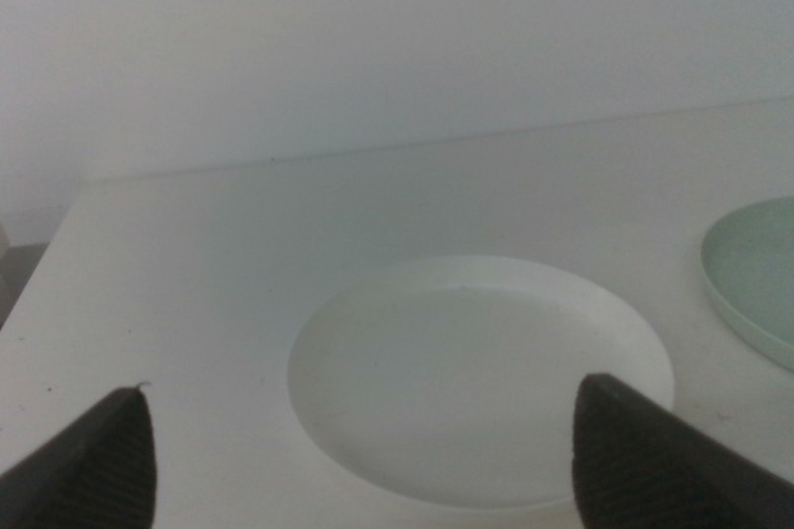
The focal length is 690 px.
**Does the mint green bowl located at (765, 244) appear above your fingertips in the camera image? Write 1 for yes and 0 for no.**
1.

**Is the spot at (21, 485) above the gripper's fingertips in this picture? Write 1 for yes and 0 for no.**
0.

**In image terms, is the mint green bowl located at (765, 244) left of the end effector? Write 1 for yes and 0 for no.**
0

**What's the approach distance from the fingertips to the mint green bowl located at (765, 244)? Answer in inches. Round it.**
11 inches.

